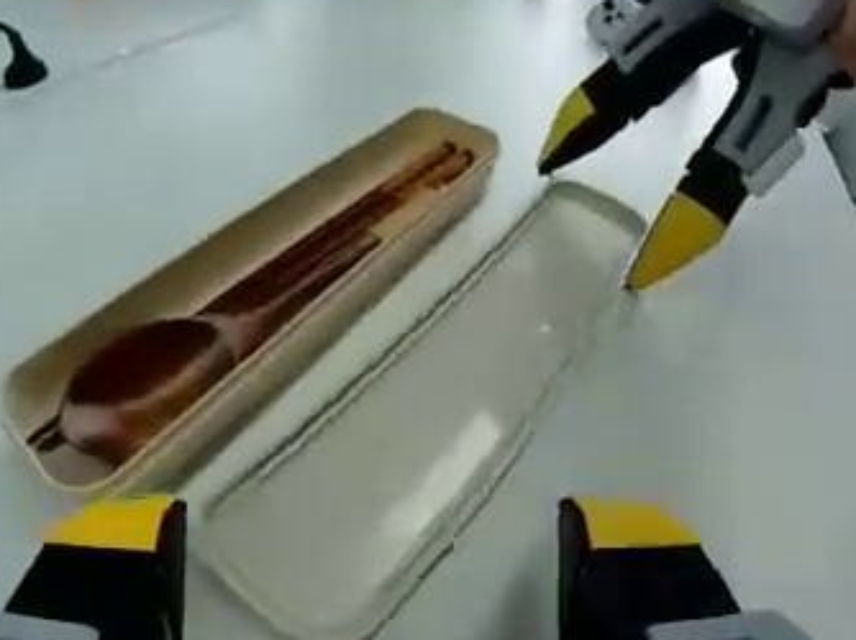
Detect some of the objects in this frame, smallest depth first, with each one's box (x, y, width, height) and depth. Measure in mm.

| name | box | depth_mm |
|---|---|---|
| brown wooden spoon | [31, 146, 443, 320] | 140 |
| beige cutlery case | [3, 110, 494, 384] | 141 |

